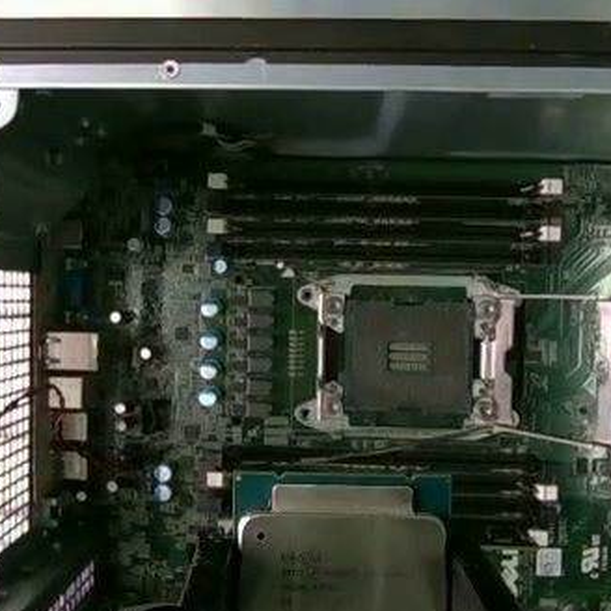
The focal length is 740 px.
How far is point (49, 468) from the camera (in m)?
0.329
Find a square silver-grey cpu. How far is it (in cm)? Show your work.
Location: (341, 589)
Opposite edges: (241, 593), (444, 593)
Apparent size = 444 − 241 = 203 px
Physical size ≈ 4.2 cm
Depth = focal length × physical size / apparent size = 740 × 4.2 / 203 = 15.3 cm
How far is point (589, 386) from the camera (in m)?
0.339
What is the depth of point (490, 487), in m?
0.339
